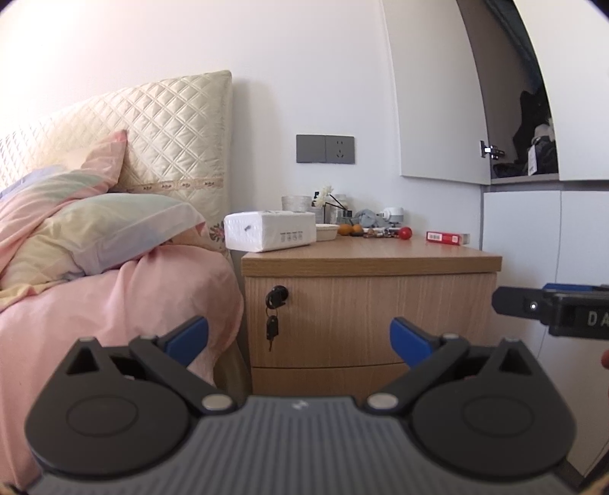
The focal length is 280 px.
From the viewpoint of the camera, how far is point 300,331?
38.7cm

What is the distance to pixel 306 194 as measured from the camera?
79.9 cm

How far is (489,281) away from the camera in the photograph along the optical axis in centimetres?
37.7

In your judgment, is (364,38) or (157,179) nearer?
(157,179)

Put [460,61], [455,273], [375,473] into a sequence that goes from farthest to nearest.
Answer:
1. [460,61]
2. [455,273]
3. [375,473]

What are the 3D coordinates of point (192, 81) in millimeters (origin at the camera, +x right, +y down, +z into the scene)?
(-300, -469, 626)

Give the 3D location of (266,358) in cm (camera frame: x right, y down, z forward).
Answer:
(-5.3, 15.5, 39.3)

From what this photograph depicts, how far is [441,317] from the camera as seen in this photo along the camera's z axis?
0.39 metres

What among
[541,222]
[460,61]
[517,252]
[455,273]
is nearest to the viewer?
[455,273]

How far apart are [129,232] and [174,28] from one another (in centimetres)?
84.6

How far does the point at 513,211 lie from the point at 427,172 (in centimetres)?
29.9

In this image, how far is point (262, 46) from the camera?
2.351ft

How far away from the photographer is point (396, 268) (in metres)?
0.36

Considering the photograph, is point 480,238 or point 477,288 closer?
point 477,288

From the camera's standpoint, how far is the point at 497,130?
29.75 inches

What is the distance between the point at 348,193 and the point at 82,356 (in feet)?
2.60

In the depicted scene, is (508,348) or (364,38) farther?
(364,38)

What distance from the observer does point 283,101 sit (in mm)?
753

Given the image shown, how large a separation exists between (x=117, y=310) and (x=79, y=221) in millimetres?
177

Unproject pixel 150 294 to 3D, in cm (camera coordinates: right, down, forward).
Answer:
(-18.4, 5.0, 30.4)

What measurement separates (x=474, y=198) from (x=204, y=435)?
1005mm

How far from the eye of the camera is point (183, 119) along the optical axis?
24.45 inches

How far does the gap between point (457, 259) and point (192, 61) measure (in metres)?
0.93
